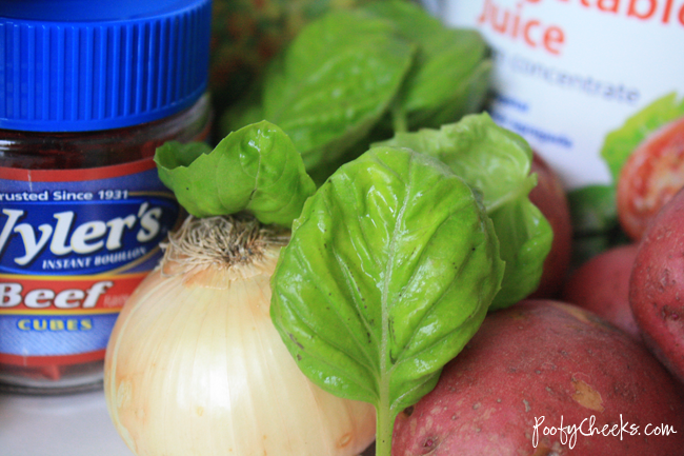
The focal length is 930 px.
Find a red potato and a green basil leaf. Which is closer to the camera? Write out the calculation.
Red potato: pixel (559, 224), depth ≈ 28.2 cm
Green basil leaf: pixel (499, 192), depth ≈ 24.2 cm
Comparison: 24.2 < 28.2
Closer: green basil leaf
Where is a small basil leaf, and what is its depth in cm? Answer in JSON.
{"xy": [384, 278], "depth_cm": 20.7}
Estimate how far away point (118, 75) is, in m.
0.237
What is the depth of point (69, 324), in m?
0.257
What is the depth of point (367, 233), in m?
0.208
